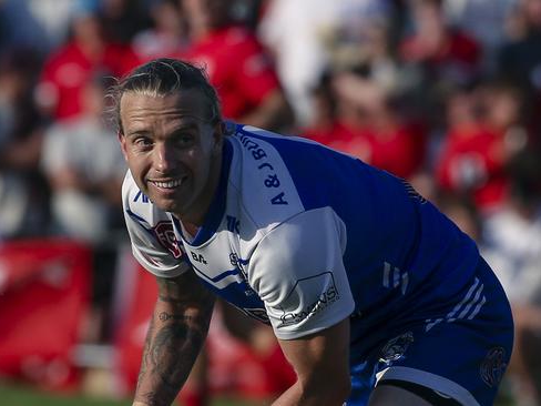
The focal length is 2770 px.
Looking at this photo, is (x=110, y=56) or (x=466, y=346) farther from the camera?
(x=110, y=56)

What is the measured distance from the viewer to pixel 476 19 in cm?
2236

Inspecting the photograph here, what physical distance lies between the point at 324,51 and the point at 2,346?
329cm

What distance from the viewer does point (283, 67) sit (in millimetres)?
21484

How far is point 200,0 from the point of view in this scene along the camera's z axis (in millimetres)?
15390

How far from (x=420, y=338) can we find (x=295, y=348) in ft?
2.73

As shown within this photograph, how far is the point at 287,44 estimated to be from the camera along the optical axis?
21.5 metres

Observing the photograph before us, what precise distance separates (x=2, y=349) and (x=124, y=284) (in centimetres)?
116

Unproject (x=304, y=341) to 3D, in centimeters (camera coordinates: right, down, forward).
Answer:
(10, 42, 841)

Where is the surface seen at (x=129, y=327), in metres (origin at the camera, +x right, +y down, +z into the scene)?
(-0.99, 0.87, 19.30)

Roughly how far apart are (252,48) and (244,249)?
7.06 metres

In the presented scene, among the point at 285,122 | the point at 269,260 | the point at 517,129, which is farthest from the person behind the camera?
the point at 517,129

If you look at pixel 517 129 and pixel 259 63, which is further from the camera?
pixel 517 129

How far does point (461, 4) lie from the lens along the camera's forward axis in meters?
22.2

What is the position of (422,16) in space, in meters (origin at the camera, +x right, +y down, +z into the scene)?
(1.16, -1.42, 21.11)

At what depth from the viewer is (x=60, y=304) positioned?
20.1 meters

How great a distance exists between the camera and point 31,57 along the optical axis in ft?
75.4

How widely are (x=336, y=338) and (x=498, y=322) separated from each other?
1.16m

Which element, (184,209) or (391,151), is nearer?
(184,209)

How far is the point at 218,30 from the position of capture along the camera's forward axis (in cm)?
1547

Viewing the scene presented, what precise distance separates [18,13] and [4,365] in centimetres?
450

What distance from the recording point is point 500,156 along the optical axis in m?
18.7

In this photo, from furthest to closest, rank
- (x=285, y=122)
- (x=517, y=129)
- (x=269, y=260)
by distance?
(x=517, y=129) → (x=285, y=122) → (x=269, y=260)
